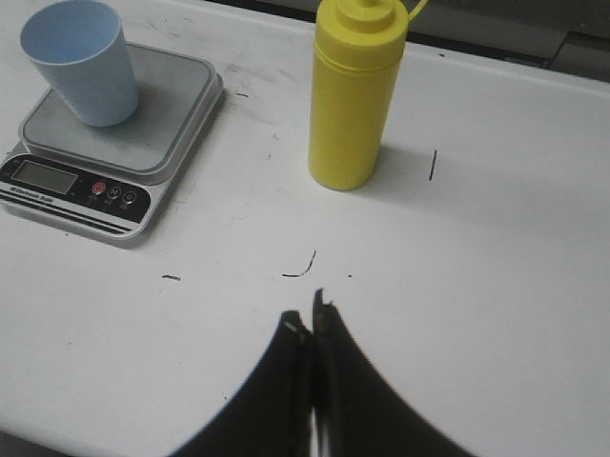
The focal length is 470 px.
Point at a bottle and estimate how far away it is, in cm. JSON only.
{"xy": [353, 98], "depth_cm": 33.3}
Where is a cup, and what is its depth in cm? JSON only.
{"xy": [81, 62], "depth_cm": 34.4}
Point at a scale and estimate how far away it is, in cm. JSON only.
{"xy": [144, 153], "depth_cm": 41.0}
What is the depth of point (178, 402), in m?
0.344
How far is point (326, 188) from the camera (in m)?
0.442
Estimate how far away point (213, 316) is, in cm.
37.7
